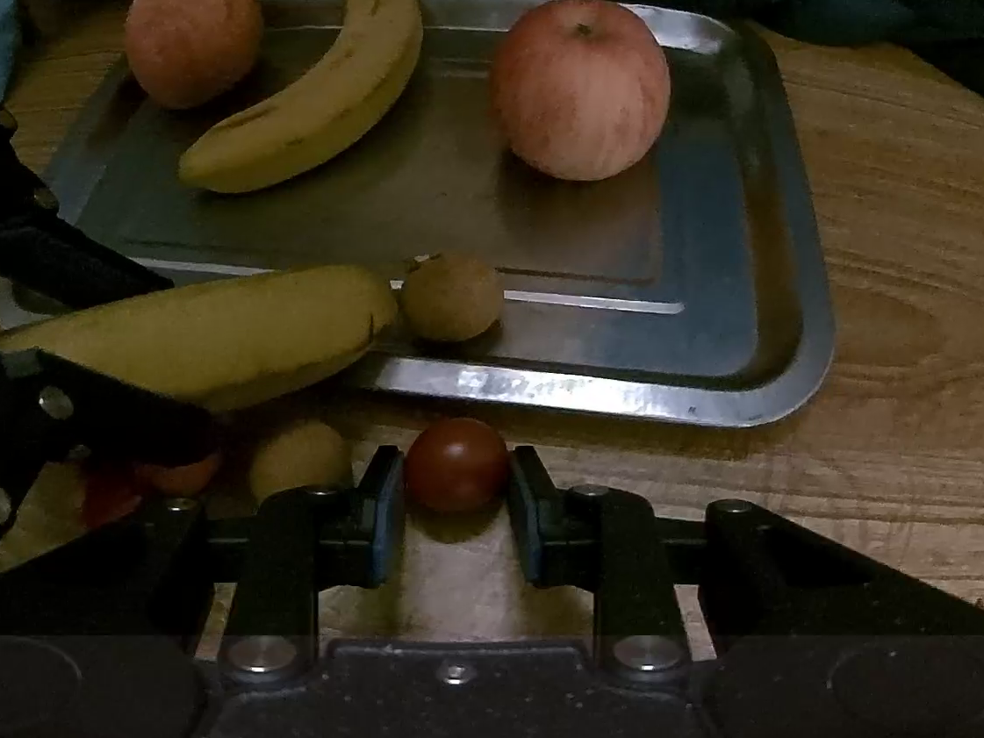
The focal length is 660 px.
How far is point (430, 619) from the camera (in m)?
0.155
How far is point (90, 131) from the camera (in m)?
0.262
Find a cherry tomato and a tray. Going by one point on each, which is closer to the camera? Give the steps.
Cherry tomato: at (456, 463), depth ≈ 14.5 cm
Tray: at (670, 290), depth ≈ 20.2 cm
Depths: 14.5 < 20.2
Closer to the camera: cherry tomato
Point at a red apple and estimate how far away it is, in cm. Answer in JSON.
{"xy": [582, 88], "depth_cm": 19.3}
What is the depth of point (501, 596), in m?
0.156
